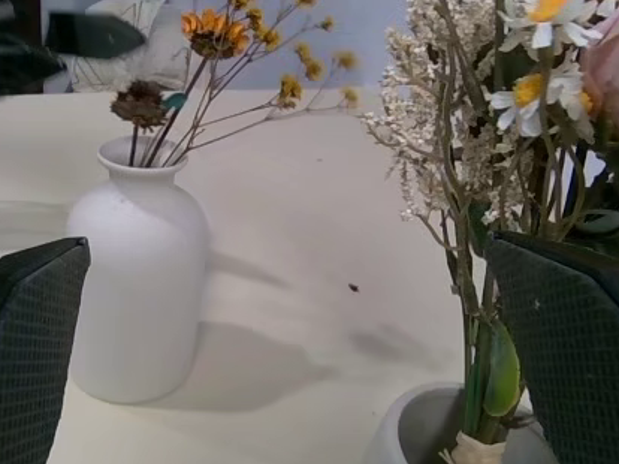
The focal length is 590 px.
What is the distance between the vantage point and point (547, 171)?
155 mm

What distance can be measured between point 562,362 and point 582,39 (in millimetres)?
87

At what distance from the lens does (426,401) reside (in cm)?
18.8

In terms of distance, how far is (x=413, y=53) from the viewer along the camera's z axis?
17.4 centimetres

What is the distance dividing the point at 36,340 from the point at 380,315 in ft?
1.248

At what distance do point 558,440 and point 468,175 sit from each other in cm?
9.6

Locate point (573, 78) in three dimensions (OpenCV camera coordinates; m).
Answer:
(0.061, -0.036, 0.144)

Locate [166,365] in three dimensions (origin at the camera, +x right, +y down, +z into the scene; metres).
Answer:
(-0.078, 0.072, 0.314)

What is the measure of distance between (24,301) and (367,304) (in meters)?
0.389

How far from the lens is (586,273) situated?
0.260ft

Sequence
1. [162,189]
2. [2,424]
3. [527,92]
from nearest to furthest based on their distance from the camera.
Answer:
[2,424] → [527,92] → [162,189]

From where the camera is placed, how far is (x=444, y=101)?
0.553 ft

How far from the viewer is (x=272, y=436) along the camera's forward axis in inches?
12.79

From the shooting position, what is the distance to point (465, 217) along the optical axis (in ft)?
0.567

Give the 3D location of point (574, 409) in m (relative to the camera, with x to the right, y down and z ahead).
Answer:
(0.034, 0.023, 0.081)

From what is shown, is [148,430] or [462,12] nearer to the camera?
[462,12]

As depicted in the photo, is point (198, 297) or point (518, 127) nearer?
point (518, 127)

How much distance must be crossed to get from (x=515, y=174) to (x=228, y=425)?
0.228 meters

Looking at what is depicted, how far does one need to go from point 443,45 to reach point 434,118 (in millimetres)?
21

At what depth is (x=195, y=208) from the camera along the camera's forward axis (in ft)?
0.975

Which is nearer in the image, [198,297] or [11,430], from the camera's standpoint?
[11,430]

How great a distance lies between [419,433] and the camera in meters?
0.190

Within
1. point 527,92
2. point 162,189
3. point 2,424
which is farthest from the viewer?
point 162,189
